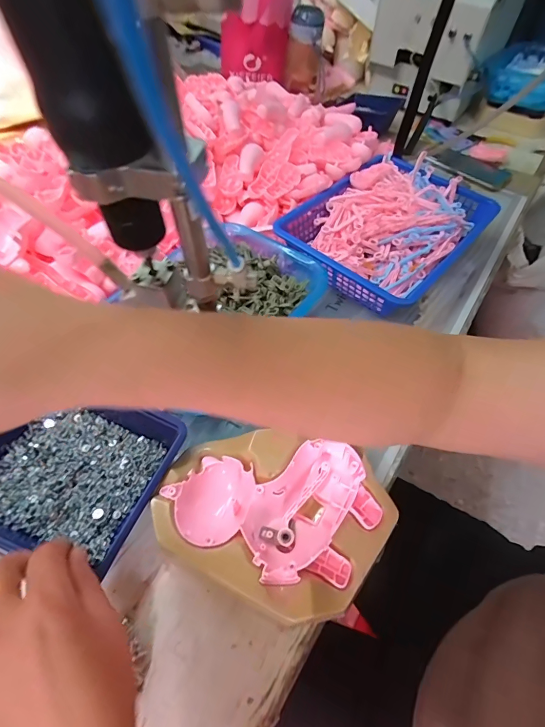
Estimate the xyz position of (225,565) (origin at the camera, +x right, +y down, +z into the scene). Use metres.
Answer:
(-0.035, 0.150, 0.281)

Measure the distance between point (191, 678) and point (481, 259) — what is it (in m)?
0.622

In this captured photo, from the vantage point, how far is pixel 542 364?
0.711 ft

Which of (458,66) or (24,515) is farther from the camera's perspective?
(458,66)

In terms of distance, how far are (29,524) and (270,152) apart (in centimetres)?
55.0

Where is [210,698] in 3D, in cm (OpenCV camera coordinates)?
(-4.5, 24.4, 27.6)

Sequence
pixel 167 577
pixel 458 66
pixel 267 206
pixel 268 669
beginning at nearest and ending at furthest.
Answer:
1. pixel 268 669
2. pixel 167 577
3. pixel 267 206
4. pixel 458 66

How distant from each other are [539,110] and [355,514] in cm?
88.4

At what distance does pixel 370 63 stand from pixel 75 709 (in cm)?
104.8

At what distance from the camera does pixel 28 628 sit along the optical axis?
0.610 ft

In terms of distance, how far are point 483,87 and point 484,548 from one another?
83.6cm

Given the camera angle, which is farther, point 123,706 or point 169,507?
point 169,507

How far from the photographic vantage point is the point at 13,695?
0.565 feet

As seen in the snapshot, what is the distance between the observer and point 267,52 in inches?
28.98

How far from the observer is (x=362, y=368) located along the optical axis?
0.207 m

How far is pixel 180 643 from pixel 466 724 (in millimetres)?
218

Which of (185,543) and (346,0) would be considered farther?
(346,0)

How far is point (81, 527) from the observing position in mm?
321

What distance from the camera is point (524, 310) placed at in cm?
110.9

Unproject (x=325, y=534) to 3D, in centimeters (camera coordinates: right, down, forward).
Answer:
(4.3, 13.9, 30.9)

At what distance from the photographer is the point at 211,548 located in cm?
28.9

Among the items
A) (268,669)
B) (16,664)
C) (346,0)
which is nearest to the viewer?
(16,664)

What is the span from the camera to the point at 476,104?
79.0 centimetres
